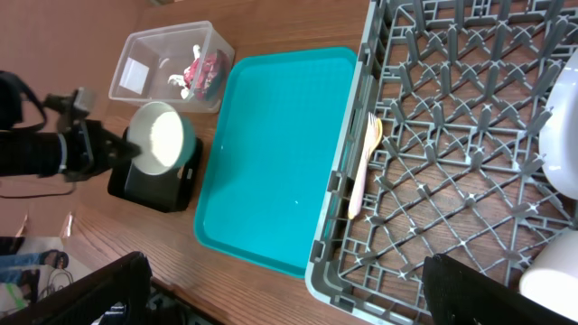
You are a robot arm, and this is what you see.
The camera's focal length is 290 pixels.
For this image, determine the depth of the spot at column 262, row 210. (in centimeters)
55.2 centimetres
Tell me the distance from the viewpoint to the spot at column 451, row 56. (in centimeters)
42.6 centimetres
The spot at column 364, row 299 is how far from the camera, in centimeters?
42.3 centimetres
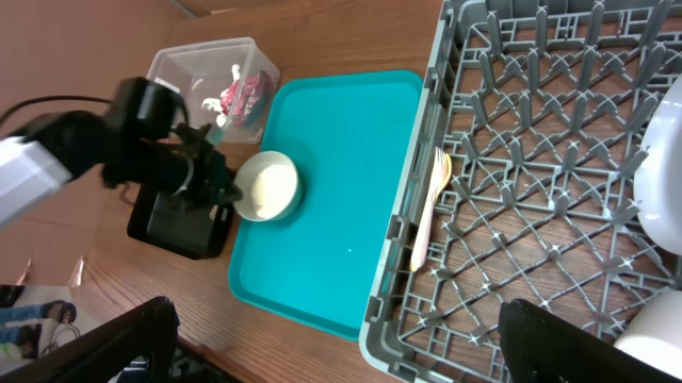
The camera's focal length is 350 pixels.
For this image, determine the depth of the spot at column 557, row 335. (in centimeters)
7.1 centimetres
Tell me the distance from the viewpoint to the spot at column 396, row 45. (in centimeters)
58.6 centimetres
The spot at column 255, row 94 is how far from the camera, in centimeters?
66.2 centimetres
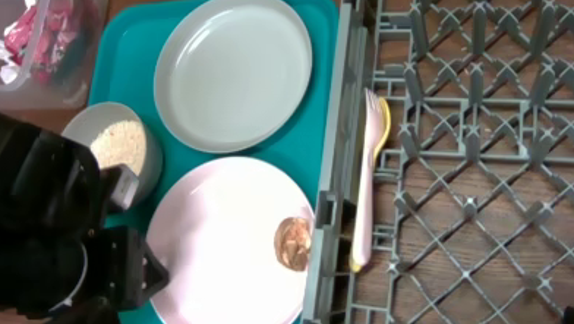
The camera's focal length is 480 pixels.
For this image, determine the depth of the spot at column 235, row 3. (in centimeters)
54.6 centimetres
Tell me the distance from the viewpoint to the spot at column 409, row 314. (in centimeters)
40.9 centimetres
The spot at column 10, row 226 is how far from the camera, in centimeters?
32.4 centimetres
